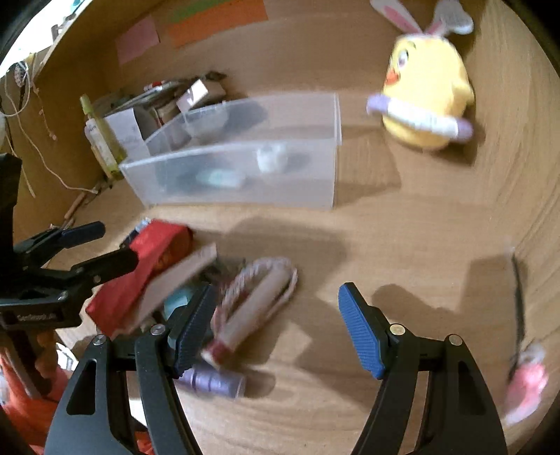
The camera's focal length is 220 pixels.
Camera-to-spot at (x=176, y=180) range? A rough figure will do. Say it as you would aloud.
twenty-two centimetres
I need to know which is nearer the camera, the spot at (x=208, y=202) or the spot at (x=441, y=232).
the spot at (x=441, y=232)
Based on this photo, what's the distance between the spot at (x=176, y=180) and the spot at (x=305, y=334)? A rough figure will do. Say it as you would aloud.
twenty centimetres
